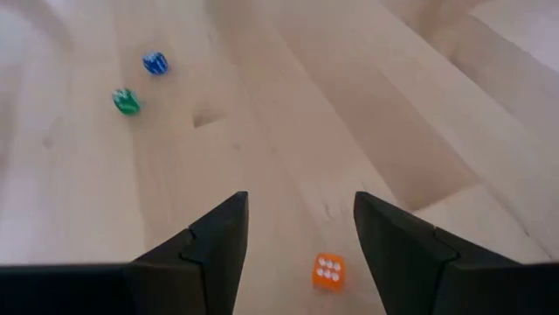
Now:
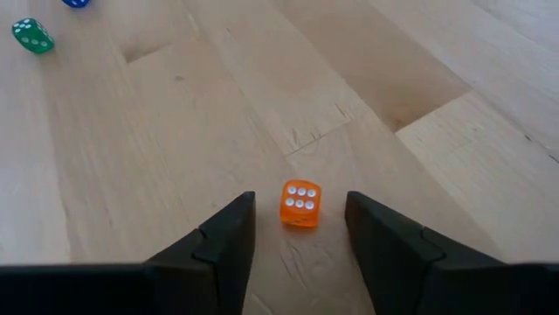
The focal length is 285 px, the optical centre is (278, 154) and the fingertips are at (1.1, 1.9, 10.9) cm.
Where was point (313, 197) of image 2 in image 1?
[338, 270]
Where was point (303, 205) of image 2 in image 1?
[331, 276]
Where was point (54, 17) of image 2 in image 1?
[139, 83]
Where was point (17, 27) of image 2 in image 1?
[116, 95]
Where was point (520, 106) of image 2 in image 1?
[523, 203]
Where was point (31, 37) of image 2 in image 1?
[126, 103]
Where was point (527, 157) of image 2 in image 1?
[525, 252]
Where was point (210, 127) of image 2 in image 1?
[259, 194]
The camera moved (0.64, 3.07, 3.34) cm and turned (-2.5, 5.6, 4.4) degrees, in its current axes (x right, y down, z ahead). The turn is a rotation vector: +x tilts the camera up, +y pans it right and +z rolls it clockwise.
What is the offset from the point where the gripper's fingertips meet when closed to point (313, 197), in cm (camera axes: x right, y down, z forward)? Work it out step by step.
Same point in image 1: (338, 270)
Lens distortion: small
Corrected for the turn = (338, 270) rotated by (2.5, -5.6, -4.4) degrees = (317, 250)
Parallax in y = 250 - 197 = 53 px
Pixels from centre = 250 - 154 = 96 px
Depth = (focal length · move down - pixels from centre · move ahead) / parallax = (285 · 3.07 - 96 · 3.34) / 53 = (874.95 - 320.64) / 53 = 554.31 / 53 = 10.5 cm
Right of the camera = (x - centre x) · depth / focal length = (313 - 278) · 10.5 / 285 = 1.3 cm
Down from the camera = (y - centre y) · depth / focal length = (197 - 154) · 10.5 / 285 = 1.6 cm
Offset = (right, down, depth) - fingertips = (1.3, 1.6, 10.5) - (1.1, 1.9, 10.9) = (0.2, -0.3, -0.4) cm
Between the fingers? yes
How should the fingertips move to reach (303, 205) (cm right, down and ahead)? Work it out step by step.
Same point in image 1: (331, 276)
Lens distortion: small
Corrected for the turn = (331, 276) rotated by (2.5, -5.6, -4.4) degrees = (310, 257)
Parallax in y = 257 - 205 = 52 px
Pixels from centre = 257 - 154 = 103 px
Depth = (focal length · move down - pixels from centre · move ahead) / parallax = (285 · 3.07 - 103 · 3.34) / 52 = (874.95 - 344.02) / 52 = 530.93 / 52 = 10.2 cm
Right of the camera = (x - centre x) · depth / focal length = (303 - 278) · 10.2 / 285 = 0.9 cm
Down from the camera = (y - centre y) · depth / focal length = (205 - 154) · 10.2 / 285 = 1.8 cm
Offset = (right, down, depth) - fingertips = (0.9, 1.8, 10.2) - (1.1, 1.9, 10.9) = (-0.2, -0.1, -0.7) cm
Between the fingers? yes
